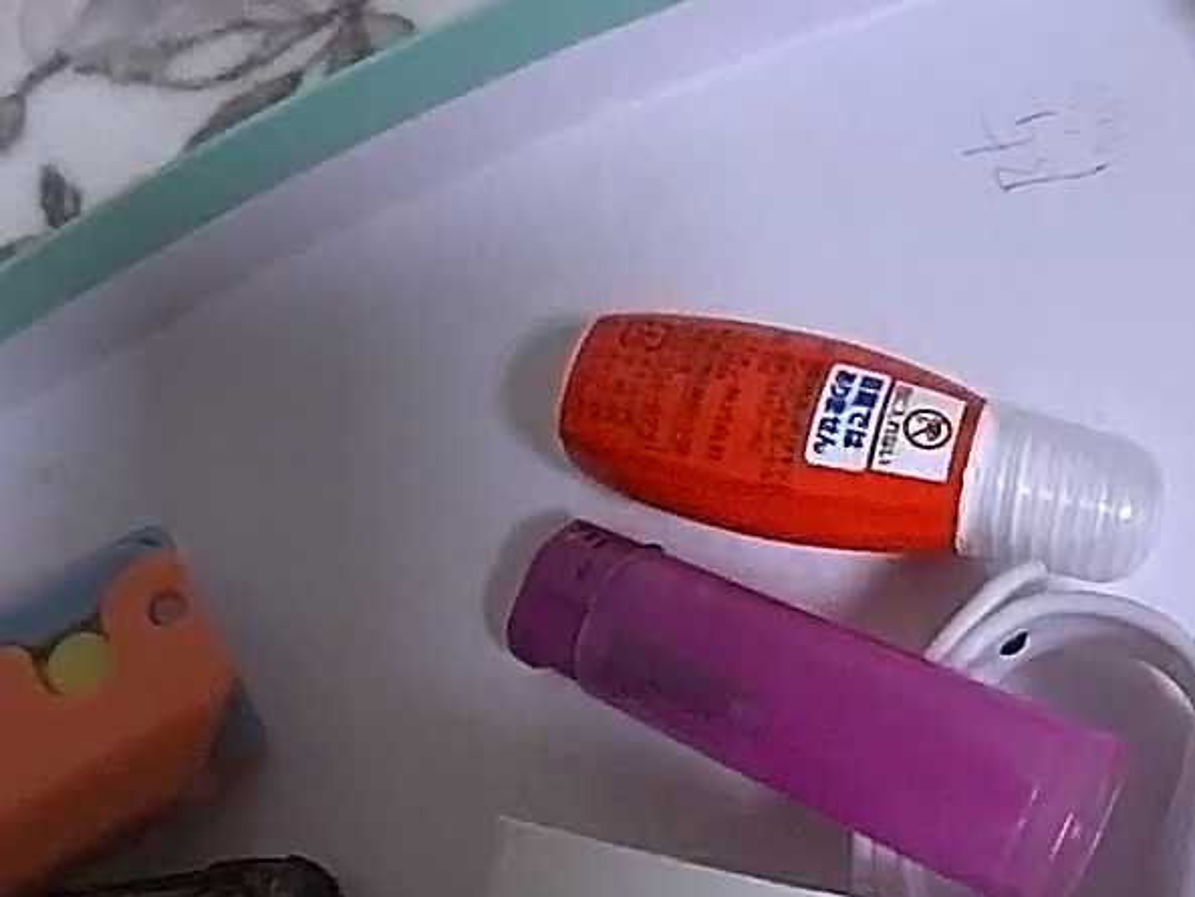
width check, the purple tube vs 0.3 in: is it wider
Reply YES or NO.
YES
What is the longest measurement of the orange-capped glue bottle in inches?
2.9 in
Would a ruler show the orange-capped glue bottle as wider than 2 in? Reply YES or NO.
NO
How much distance separates the camera from the purple tube in inches?
4.7 in
